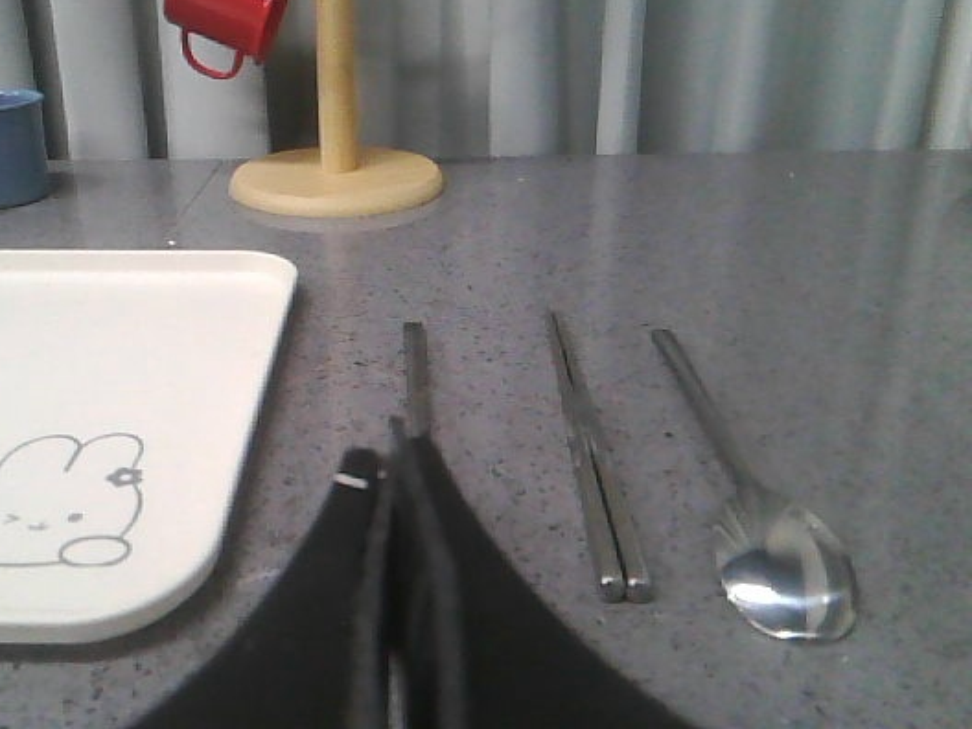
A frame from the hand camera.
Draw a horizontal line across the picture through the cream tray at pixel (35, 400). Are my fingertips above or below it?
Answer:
Below
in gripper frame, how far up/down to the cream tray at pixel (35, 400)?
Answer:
Down: 10 cm
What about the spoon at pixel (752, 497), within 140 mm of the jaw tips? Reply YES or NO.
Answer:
NO
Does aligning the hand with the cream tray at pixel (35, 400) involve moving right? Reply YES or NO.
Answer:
NO
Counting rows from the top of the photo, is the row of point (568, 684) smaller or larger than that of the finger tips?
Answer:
Larger
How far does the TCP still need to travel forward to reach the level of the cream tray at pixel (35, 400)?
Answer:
Approx. 21 cm
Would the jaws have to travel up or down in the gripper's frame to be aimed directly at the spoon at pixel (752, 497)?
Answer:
Down
